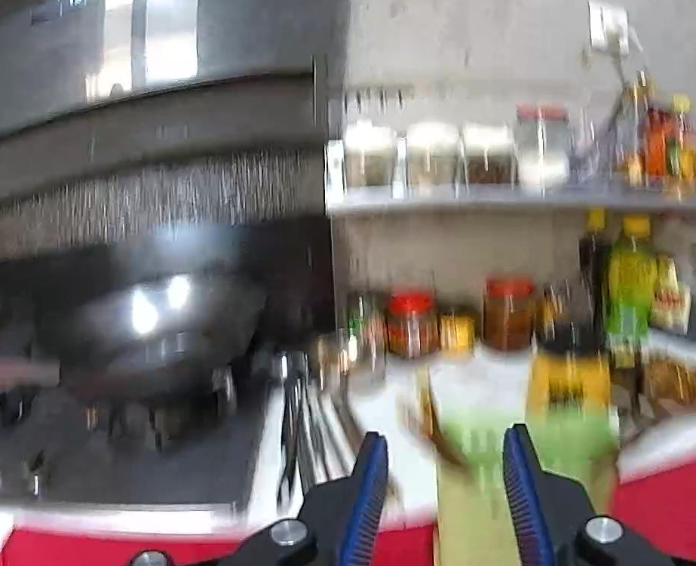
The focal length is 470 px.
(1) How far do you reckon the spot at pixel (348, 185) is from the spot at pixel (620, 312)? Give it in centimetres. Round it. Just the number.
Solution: 55
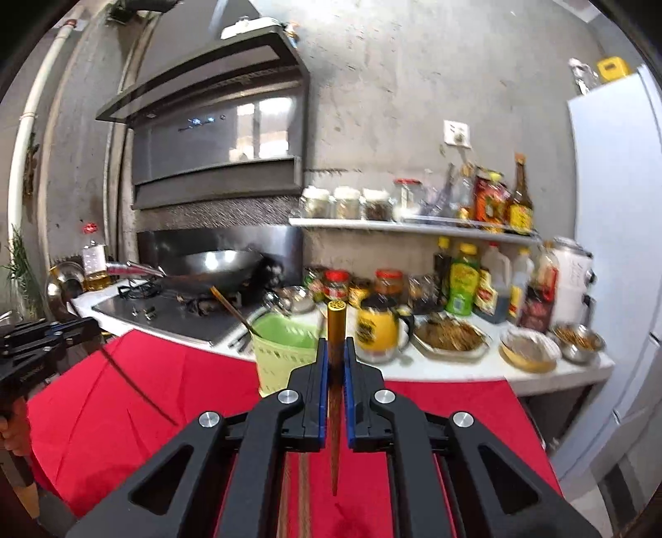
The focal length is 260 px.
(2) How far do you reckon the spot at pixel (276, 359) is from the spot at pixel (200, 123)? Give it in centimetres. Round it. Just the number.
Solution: 93
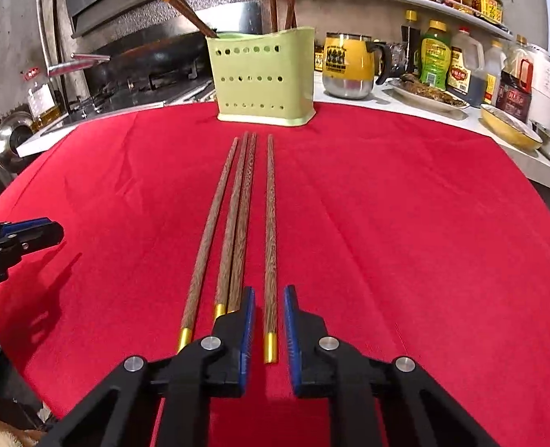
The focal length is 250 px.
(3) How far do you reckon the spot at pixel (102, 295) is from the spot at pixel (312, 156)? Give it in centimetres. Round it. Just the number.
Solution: 23
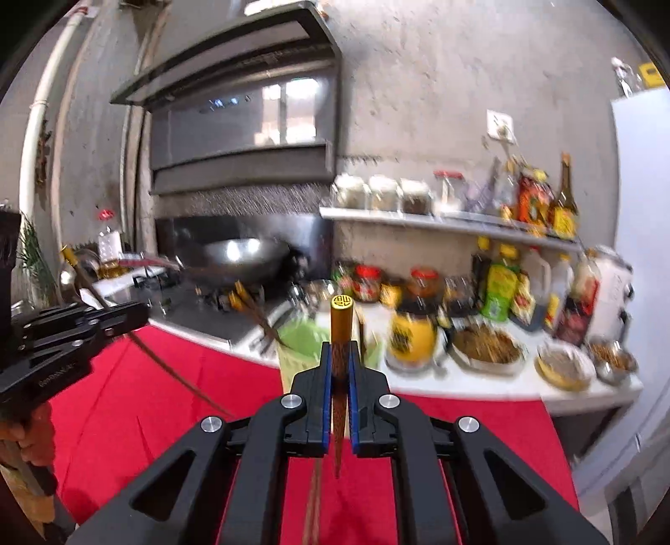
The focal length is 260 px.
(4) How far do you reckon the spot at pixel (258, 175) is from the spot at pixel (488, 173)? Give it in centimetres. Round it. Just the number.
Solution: 72
